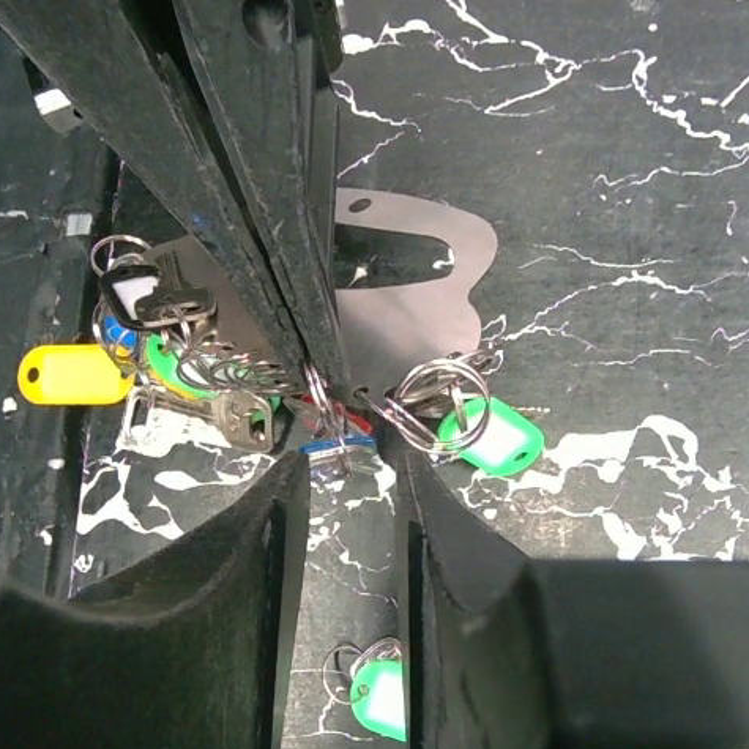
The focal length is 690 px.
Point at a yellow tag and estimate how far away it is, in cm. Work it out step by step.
Location: (70, 374)
Edge pixels: (75, 344), (75, 404)
Size in the image = 404 - 344 = 60 px
Actual size ~ 2.1 cm
Depth = focal length * actual size / size in the image = 690 * 2.1 / 60 = 24.1 cm
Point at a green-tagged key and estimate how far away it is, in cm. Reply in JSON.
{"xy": [506, 450], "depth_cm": 21.4}
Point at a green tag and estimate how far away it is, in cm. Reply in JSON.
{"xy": [376, 686], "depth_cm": 22.0}
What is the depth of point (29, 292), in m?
0.263
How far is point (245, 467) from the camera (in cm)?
24.1
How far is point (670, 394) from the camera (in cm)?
23.7
